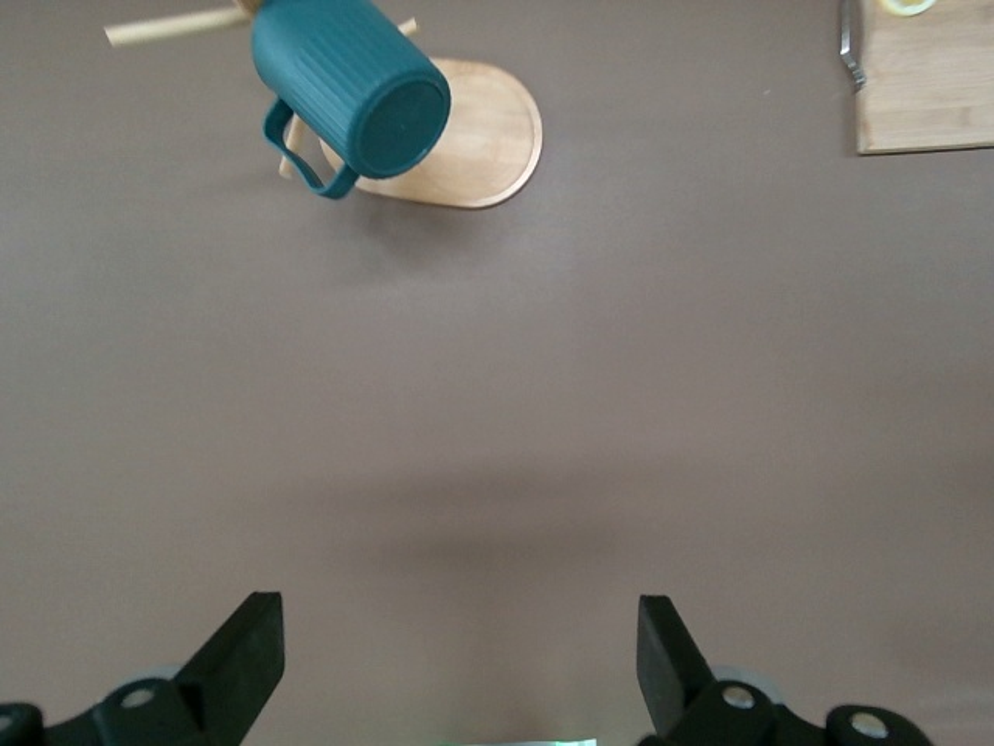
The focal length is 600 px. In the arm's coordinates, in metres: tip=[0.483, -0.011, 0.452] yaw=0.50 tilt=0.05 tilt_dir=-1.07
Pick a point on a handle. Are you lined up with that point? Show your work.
Handle: at (274, 125)
Spot straight below the gripper: (491, 377)
Offset right in the picture ≈ -0.133 m
Offset up in the picture ≈ 0.198 m
Picture right, in the arm's axes = (cos(yaw), sin(yaw)) = (cos(0.50), sin(0.50)) = (0.878, 0.479)
Picture up, in the arm's axes = (-sin(yaw), cos(yaw)) = (-0.479, 0.878)
Move = offset right · picture right + offset up · picture up = -0.133 · (0.878, 0.479) + 0.198 · (-0.479, 0.878) = (-0.212, 0.110) m
Target = tip + move = (0.483, -0.011) + (-0.212, 0.110) = (0.271, 0.099) m
Length of the move = √((-0.212)² + 0.110²) = 0.239 m
Lined up (within 0.02 m)? 0.239 ≥ 0.02, so no
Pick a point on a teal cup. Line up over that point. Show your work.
Teal cup: at (339, 69)
Spot straight below the gripper: (491, 377)
Offset right in the picture ≈ -0.075 m
Offset up in the picture ≈ 0.209 m
Picture right, in the arm's axes = (cos(yaw), sin(yaw)) = (cos(0.50), sin(0.50)) = (0.878, 0.479)
Picture up, in the arm's axes = (-sin(yaw), cos(yaw)) = (-0.479, 0.878)
Move = offset right · picture right + offset up · picture up = -0.075 · (0.878, 0.479) + 0.209 · (-0.479, 0.878) = (-0.166, 0.148) m
Target = tip + move = (0.483, -0.011) + (-0.166, 0.148) = (0.317, 0.137) m
Length of the move = √((-0.166)² + 0.148²) = 0.222 m
Lined up to begin with (within 0.02 m)? 0.222 ≥ 0.02, so no
